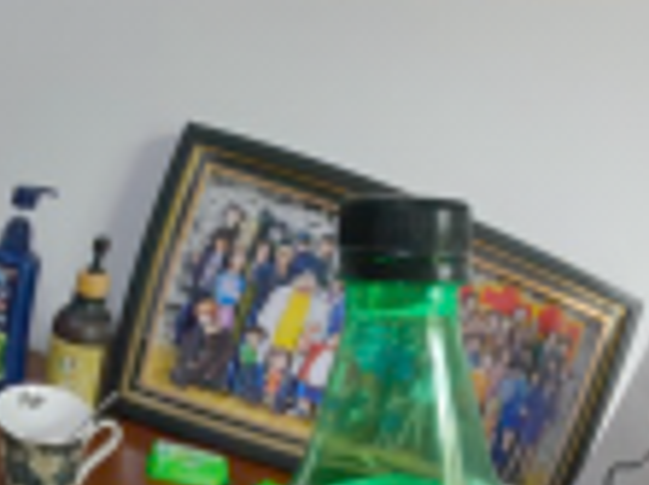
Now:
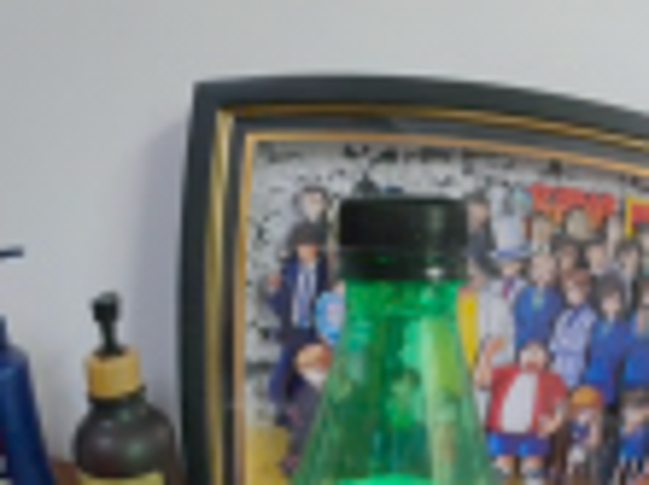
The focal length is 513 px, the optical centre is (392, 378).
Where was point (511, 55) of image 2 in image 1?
[387, 151]
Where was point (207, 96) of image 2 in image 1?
[192, 131]
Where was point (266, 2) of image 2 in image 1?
[247, 71]
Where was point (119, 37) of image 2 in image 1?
[147, 59]
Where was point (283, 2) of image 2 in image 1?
[257, 75]
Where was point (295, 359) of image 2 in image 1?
[195, 307]
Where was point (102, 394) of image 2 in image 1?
[84, 293]
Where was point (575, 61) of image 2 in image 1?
[430, 163]
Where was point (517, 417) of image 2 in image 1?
[318, 377]
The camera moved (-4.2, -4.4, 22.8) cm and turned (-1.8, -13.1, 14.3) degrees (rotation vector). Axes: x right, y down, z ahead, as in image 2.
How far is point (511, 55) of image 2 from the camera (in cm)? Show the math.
Same point in image 1: (387, 151)
Lens distortion: too large to triangulate
Depth ≈ 34.6 cm
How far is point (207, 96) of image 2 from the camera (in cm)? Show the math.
Same point in image 1: (192, 131)
Lens distortion: too large to triangulate
Depth ≈ 30.1 cm
